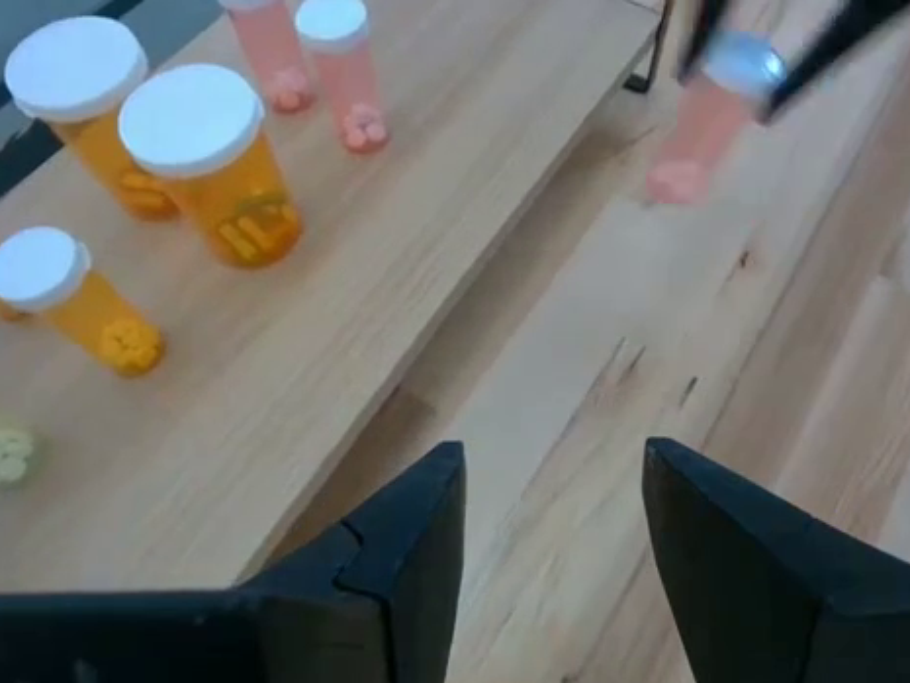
Query: Would moving right or moving left take the gripper toward the white cap at (73,71)?
Result: left
Query: Tell me: left or right, which way does the small orange medicine bottle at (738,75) have to move in this photo to be in line with the gripper?
Result: left
